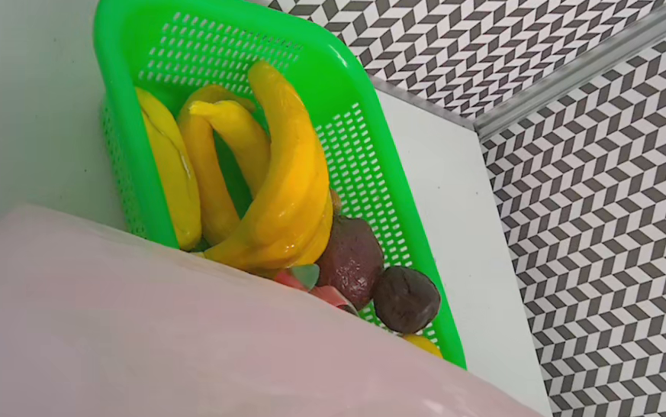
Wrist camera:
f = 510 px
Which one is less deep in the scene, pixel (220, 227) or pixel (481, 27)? pixel (220, 227)
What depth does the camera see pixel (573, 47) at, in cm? 75.4
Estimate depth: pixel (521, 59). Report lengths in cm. 75.7
